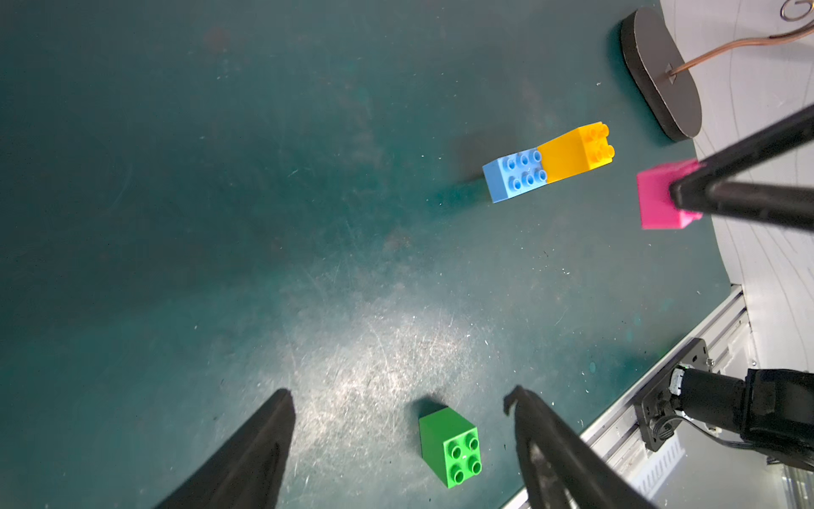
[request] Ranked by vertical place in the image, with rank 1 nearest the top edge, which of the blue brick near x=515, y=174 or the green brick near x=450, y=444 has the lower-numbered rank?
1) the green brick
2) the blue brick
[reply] 2
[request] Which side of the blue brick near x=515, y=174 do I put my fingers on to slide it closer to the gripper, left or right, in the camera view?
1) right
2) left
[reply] 1
